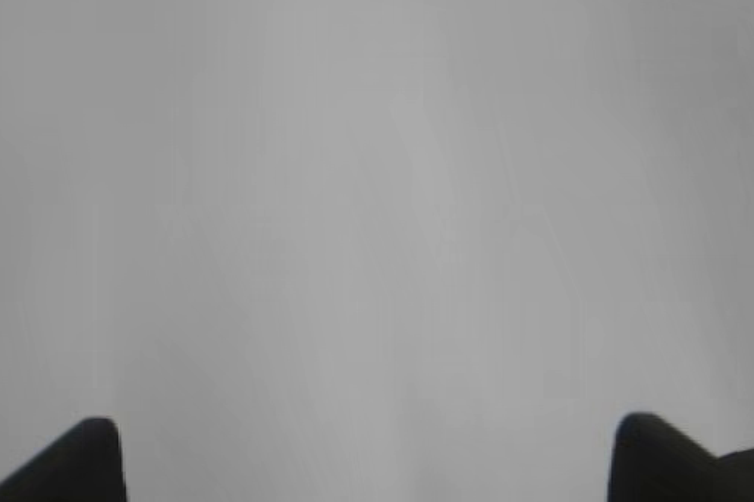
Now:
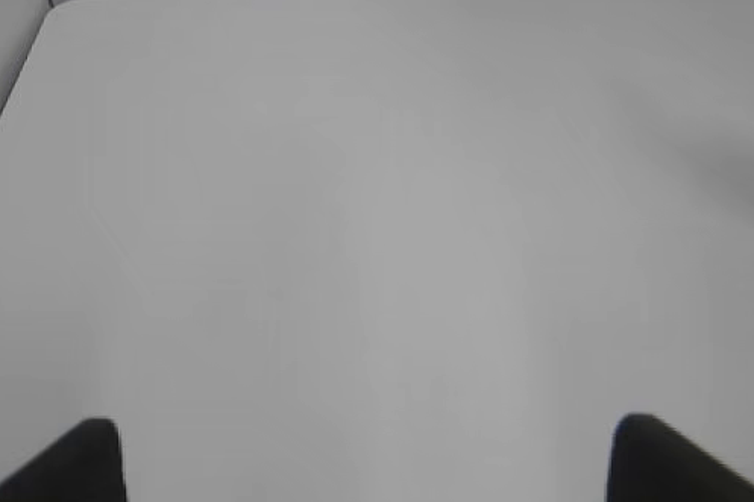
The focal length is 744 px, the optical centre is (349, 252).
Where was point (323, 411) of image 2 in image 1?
[235, 264]
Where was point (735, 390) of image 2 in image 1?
[684, 170]
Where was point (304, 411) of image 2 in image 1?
[212, 267]
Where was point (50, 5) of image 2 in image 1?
out of view
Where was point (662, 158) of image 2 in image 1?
out of view
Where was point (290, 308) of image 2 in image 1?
[177, 144]
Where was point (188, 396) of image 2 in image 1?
[76, 269]
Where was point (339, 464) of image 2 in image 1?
[260, 322]
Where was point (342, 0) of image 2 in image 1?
out of view
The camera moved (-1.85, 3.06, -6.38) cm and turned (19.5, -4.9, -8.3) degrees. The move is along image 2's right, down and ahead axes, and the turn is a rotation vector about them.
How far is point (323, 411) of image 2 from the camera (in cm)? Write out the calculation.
Match in image 1: (235, 264)
Lens distortion: small
Without the rotation = (235, 264) rotated by (-19.5, 4.9, 8.3) degrees = (275, 513)
Parallax in y = 513 − 411 = 102 px
Pixels from centre = 513 − 252 = 261 px
Depth = (focal length × move down − pixels from centre × move ahead) / parallax = (744 × 3.06 − 261 × (-6.38)) / 102 = (2276.64 − (-1665.18)) / 102 = 3941.82 / 102 = 38.6 cm
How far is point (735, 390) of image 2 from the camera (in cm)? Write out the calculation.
Match in image 1: (684, 170)
Lens distortion: small
Without the rotation = (684, 170) rotated by (-19.5, 4.9, 8.3) degrees = (767, 487)
Parallax in y = 487 − 390 = 97 px
Pixels from centre = 487 − 252 = 235 px
Depth = (focal length × move down − pixels from centre × move ahead) / parallax = (744 × 3.06 − 235 × (-6.38)) / 97 = (2276.64 − (-1499.3)) / 97 = 3775.94 / 97 = 38.9 cm
